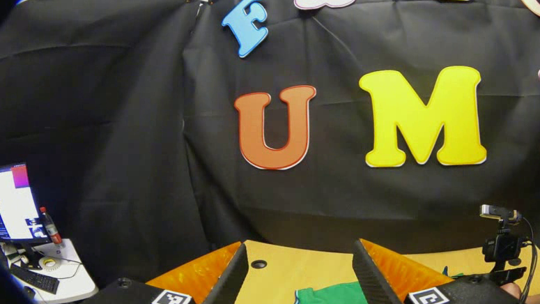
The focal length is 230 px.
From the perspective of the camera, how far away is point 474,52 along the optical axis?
0.360 metres

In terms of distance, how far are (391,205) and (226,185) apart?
57.5 centimetres

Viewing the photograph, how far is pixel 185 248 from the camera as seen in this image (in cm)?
80.9

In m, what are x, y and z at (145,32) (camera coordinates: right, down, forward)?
(-0.613, -0.617, 0.777)

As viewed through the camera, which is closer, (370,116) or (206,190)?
(370,116)

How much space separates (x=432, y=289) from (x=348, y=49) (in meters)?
0.680

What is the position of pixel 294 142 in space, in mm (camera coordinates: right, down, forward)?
(74, -33, 680)

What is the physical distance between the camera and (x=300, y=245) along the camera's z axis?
0.704 m

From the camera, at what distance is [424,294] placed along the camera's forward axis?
0.183 ft

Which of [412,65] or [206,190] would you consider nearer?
[412,65]

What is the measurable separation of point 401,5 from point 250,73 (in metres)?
0.601

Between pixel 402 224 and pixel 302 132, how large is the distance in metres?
0.435

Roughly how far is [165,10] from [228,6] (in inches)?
13.57

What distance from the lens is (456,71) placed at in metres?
0.403

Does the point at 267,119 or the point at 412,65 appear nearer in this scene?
the point at 412,65

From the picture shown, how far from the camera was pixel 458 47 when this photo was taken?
38.9cm

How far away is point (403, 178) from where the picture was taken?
1.680ft

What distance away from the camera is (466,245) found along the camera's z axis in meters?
0.424

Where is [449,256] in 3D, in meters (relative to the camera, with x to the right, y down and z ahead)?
(0.520, 0.367, 0.432)

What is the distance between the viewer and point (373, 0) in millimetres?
508

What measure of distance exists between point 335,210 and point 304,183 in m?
0.131
